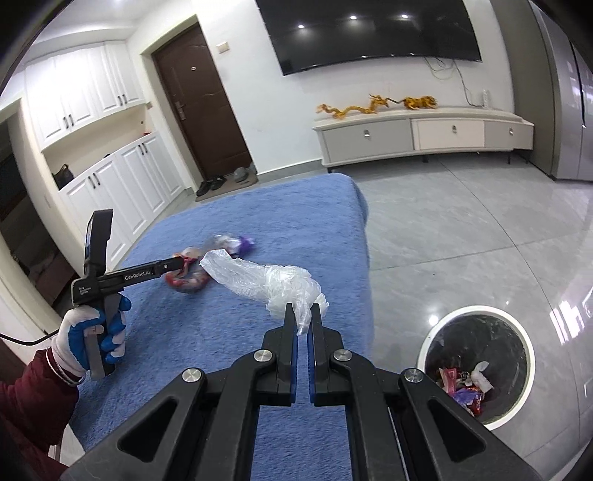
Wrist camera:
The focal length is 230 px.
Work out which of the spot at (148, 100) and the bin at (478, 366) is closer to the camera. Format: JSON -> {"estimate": "bin at (478, 366)"}
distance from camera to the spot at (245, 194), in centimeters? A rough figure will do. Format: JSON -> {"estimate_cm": 50}
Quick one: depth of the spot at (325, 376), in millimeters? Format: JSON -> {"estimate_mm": 72}
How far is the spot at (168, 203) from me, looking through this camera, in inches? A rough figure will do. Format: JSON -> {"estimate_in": 88}
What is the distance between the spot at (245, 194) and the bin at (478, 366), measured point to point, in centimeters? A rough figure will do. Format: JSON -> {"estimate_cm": 67}
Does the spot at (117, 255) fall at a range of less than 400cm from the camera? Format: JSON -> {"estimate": true}
